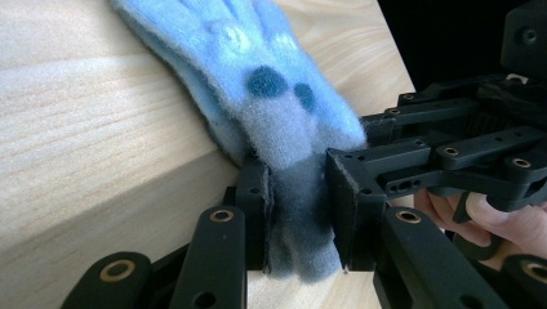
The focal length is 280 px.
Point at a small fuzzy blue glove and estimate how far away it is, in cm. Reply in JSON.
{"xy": [276, 112], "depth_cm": 8.5}
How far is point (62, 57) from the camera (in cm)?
7.6
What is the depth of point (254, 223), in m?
0.074
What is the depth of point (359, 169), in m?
0.083
